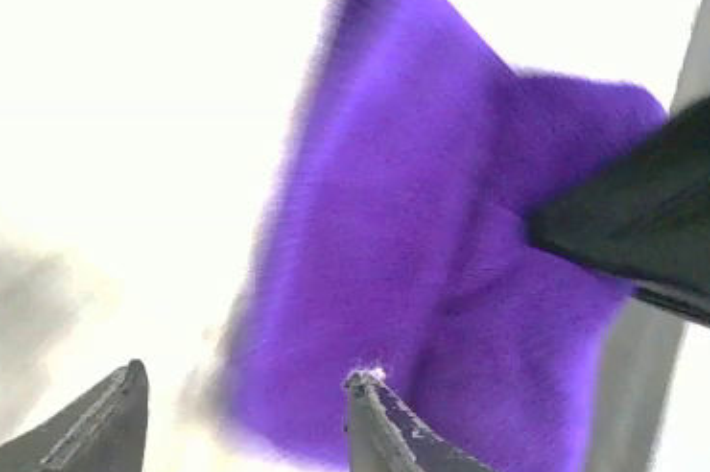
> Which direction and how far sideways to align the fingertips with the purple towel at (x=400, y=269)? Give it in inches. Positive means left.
-1.8
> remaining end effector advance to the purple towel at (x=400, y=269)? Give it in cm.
7.9
